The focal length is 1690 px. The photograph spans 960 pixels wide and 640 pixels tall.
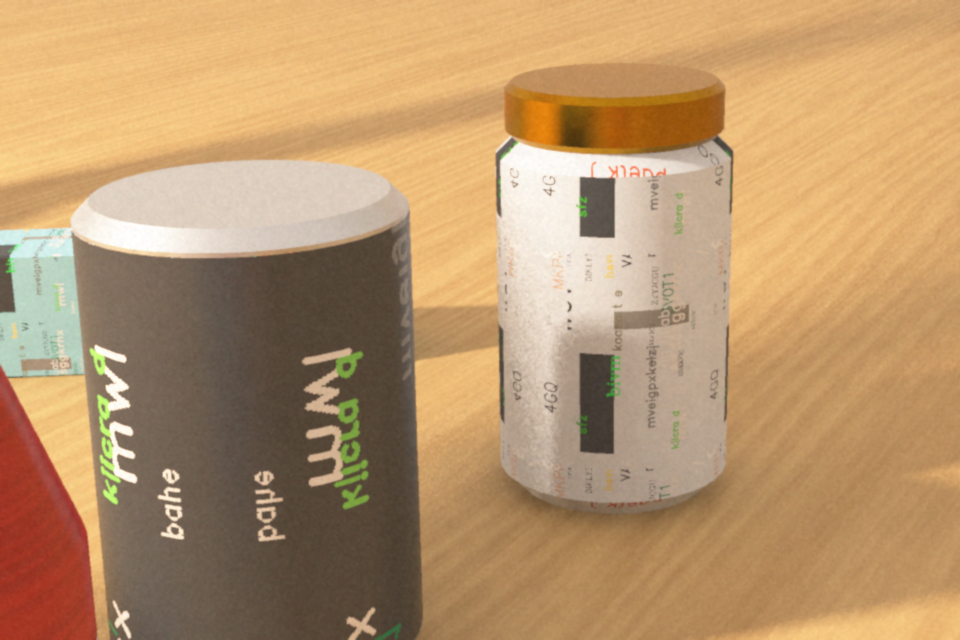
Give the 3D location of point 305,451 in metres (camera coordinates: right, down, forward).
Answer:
(-0.037, 0.028, 0.354)

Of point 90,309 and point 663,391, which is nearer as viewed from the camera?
point 90,309

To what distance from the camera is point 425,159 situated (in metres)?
0.926

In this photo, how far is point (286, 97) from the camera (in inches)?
44.19

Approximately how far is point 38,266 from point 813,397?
26.6 cm

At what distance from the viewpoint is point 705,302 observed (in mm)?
456

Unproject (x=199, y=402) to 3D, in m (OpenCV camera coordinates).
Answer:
(-0.058, 0.017, 0.348)

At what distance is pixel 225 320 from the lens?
0.342m

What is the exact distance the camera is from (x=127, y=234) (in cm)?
34.5

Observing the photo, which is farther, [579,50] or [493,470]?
[579,50]

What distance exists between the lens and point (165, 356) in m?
0.347

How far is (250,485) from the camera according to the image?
0.353 meters

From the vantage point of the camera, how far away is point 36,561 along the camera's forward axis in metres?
0.203

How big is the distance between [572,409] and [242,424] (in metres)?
0.132

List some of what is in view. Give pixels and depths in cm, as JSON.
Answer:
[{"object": "can", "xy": [252, 402], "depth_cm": 34.8}]

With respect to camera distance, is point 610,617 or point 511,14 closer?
point 610,617

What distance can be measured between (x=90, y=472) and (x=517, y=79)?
175mm

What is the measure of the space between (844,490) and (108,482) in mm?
218
